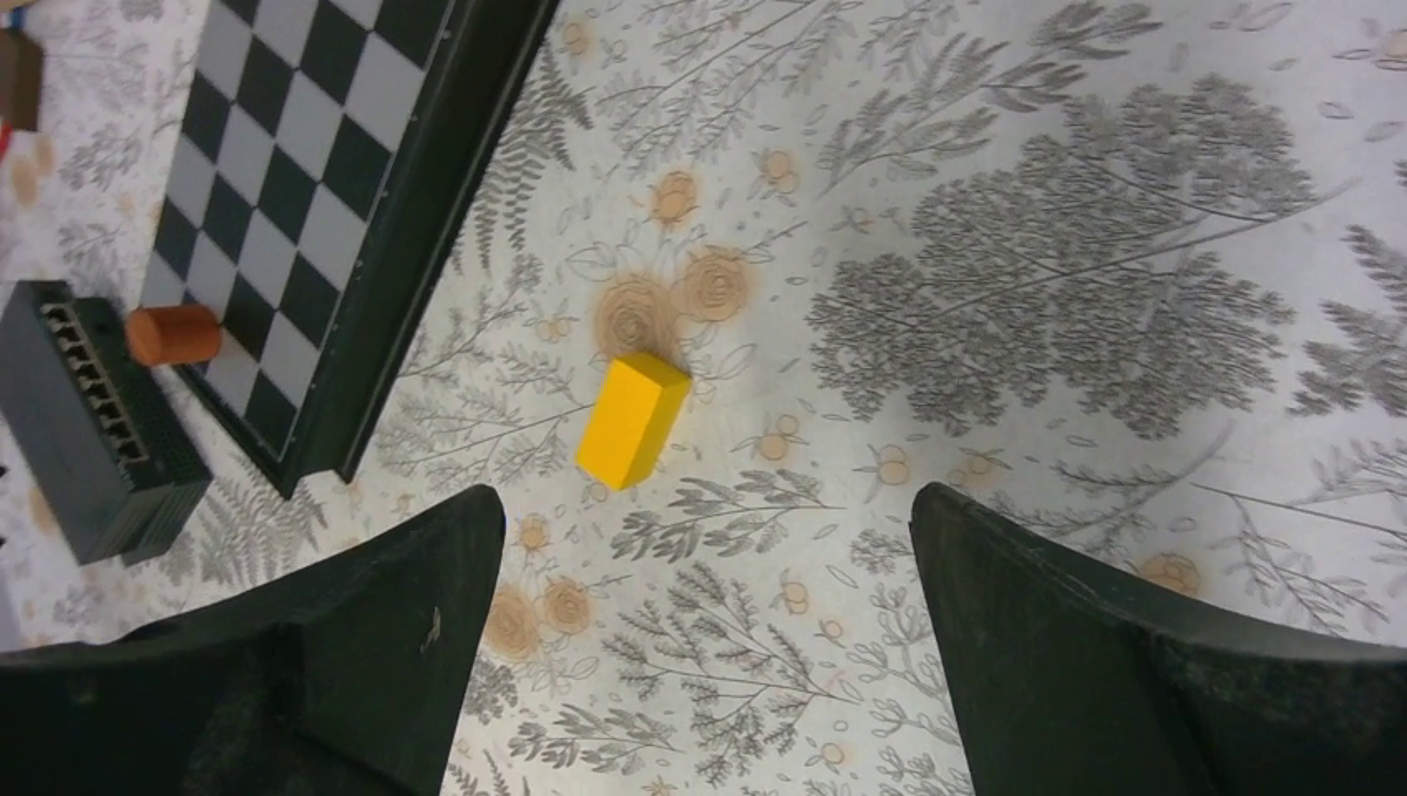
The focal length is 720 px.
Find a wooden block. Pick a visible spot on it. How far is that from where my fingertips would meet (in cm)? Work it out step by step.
Where the fingertips would meet: pixel (706, 494), depth ~ 14.9 cm
Wooden block: pixel (647, 388), depth ~ 27.7 cm
Ahead = object depth - fingertip depth = 27.7 - 14.9 = 12.8 cm
Right of the fingertips ~ -2.3 cm
Down from the fingertips ~ -2.5 cm
Total distance = sqrt(ahead**2 + right**2 + down**2) = sqrt(12.8**2 + (-2.3)**2 + (-2.5)**2) = 13.2 cm
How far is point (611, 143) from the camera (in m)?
0.295
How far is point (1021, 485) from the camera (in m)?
0.244
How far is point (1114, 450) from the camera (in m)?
0.229
